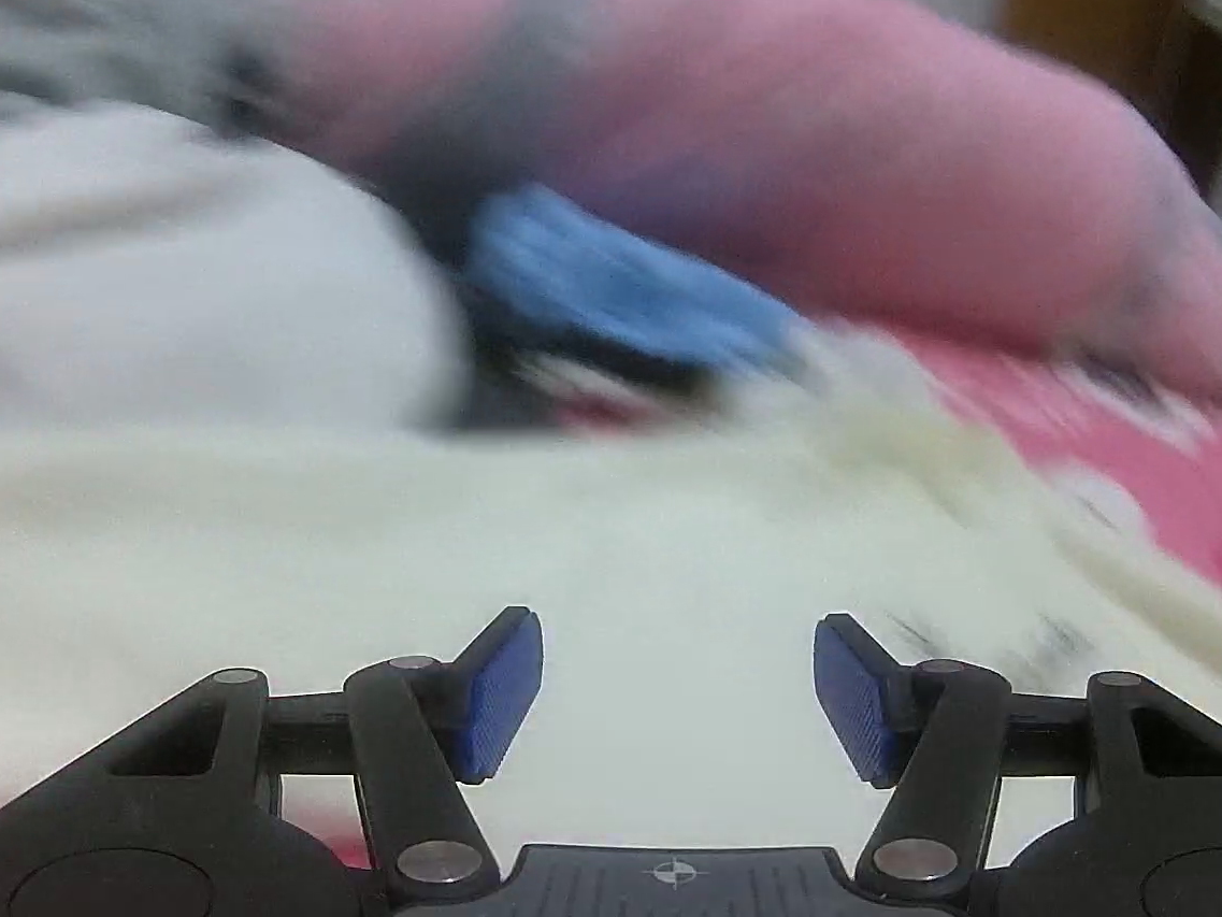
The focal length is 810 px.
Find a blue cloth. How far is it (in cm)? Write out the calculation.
Pixel: (552, 263)
Opposite edges: (472, 229), (765, 365)
Size in pixels = √((765 − 472)² + (365 − 229)²) = 323 px
True size ≈ 17.7 cm
Depth = focal length × true size ÷ size in pixels = 810 × 17.7 ÷ 323 = 44.4 cm
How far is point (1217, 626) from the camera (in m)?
0.342
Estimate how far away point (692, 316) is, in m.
0.457
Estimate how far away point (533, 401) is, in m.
0.392
